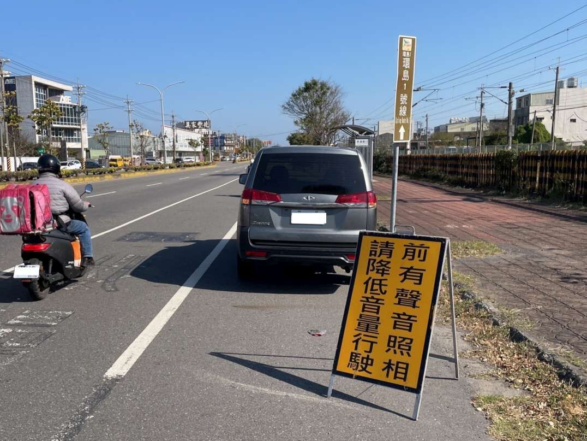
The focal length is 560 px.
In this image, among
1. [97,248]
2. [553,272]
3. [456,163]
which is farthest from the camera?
[456,163]

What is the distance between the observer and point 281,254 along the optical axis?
21.8 feet

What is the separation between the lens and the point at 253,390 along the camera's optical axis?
13.3 ft

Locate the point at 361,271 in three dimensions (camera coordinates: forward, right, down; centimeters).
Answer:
(430, 51, 38)

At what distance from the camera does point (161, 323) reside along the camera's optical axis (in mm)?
5497

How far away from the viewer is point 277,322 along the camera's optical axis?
5671mm

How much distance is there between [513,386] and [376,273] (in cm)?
132

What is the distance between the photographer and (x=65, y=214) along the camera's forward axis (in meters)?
6.85

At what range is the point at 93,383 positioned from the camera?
4.04 m

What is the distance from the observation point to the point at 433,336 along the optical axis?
18.0 feet

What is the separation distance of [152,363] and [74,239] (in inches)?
112

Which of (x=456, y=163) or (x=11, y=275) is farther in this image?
(x=456, y=163)

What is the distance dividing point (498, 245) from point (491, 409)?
6.57 metres

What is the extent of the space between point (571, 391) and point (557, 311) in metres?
2.08

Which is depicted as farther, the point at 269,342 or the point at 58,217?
the point at 58,217

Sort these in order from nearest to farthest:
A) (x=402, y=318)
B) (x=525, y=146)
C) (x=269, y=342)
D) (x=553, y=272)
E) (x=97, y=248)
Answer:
(x=402, y=318) < (x=269, y=342) < (x=553, y=272) < (x=97, y=248) < (x=525, y=146)

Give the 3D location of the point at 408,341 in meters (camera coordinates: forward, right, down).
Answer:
(3.98, 0.79, 0.84)

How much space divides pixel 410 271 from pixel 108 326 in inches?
117

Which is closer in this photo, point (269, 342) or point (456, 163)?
point (269, 342)

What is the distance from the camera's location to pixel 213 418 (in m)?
3.60

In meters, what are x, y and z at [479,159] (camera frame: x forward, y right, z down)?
(24.74, 7.96, -2.61)

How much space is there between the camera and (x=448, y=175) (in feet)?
96.4

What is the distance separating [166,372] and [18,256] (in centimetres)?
567
